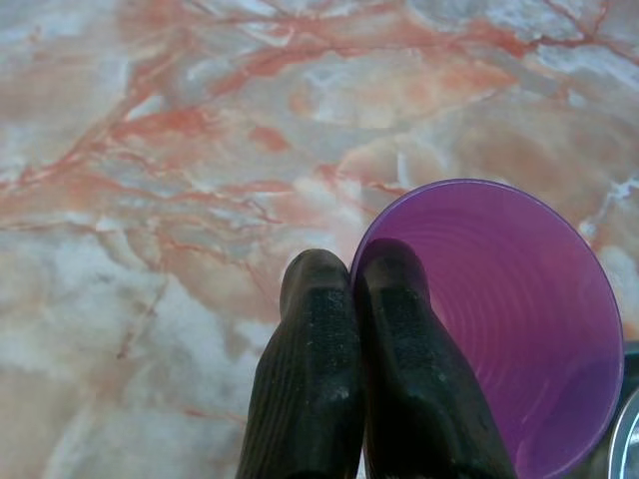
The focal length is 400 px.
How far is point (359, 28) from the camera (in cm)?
34.1
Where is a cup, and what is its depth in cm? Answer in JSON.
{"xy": [522, 296], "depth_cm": 12.1}
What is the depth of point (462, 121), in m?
0.302
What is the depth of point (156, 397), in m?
0.177
